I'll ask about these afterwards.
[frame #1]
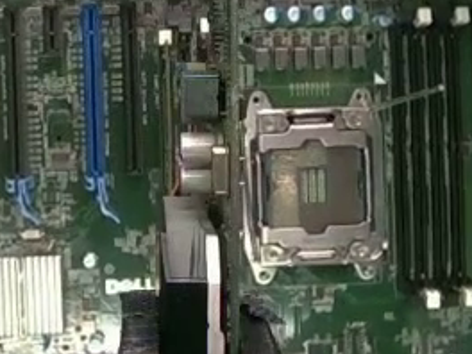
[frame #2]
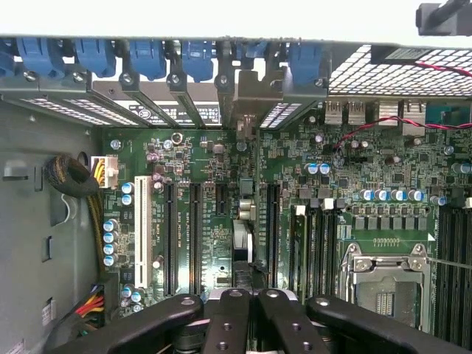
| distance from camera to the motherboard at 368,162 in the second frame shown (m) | 0.23 |
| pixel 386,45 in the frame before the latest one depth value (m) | 0.38 |
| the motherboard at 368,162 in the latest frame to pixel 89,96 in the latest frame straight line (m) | 0.20 |
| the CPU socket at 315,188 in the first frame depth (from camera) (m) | 0.39 |
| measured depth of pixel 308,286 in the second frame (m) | 0.24 |
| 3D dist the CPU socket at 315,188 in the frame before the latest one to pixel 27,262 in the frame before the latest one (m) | 0.16 |
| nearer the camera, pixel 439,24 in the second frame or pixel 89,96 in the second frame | pixel 439,24 in the second frame |
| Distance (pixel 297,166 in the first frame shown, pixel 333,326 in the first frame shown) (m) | 0.09 |
